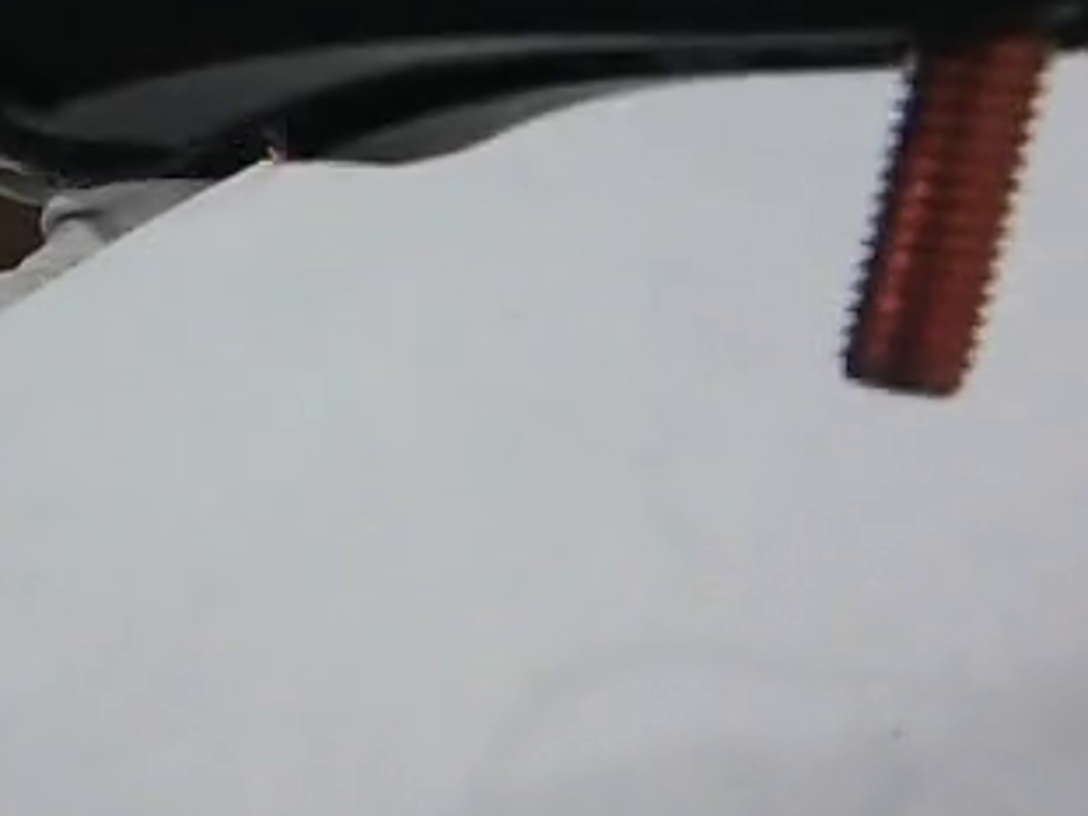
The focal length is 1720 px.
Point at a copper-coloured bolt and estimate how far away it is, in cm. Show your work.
Location: (970, 103)
Edges: (898, 387), (986, 44)
Size in pixels = sqrt((986 - 898)**2 + (387 - 44)**2) = 354 px
True size ~ 2.3 cm
Distance from the camera = focal length * true size / size in pixels = 1720 * 2.3 / 354 = 11.2 cm
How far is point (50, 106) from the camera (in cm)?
11.5
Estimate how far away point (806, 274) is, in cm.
49.8
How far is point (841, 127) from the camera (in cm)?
54.5
